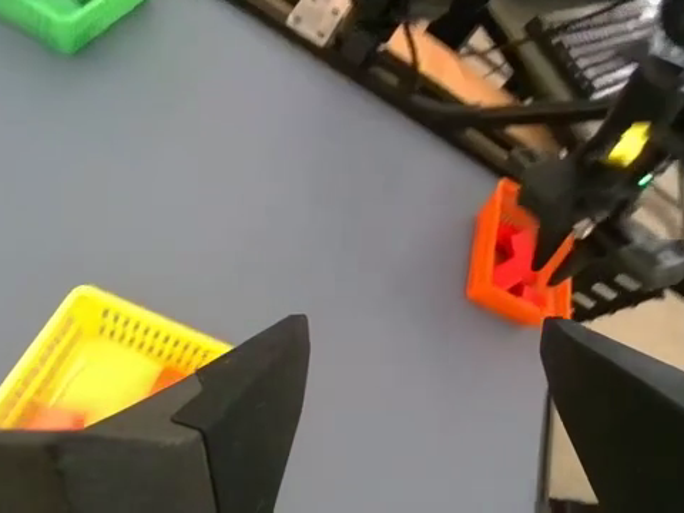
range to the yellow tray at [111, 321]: 332 millimetres
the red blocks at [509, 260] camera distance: 538 millimetres
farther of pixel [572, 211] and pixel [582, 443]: pixel [572, 211]
